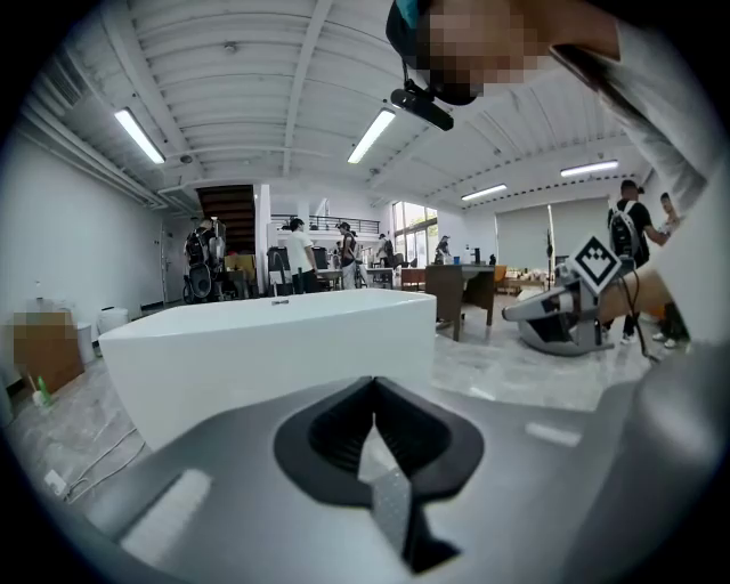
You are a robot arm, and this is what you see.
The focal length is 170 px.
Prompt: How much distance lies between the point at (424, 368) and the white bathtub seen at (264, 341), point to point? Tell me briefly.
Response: Roughly 0.715 m in a straight line.

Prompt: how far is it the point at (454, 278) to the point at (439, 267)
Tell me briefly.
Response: About 0.203 m.

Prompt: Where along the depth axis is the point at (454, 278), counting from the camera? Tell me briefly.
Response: The camera is 1.512 m from the point at (454, 278).

